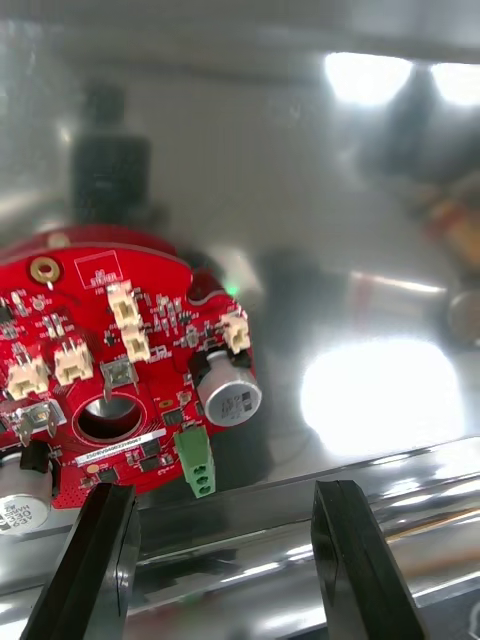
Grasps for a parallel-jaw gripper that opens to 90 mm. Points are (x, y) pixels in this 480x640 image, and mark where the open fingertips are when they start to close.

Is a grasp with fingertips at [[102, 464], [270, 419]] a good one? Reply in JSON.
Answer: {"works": true}

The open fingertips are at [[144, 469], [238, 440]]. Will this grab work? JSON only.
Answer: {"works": true}

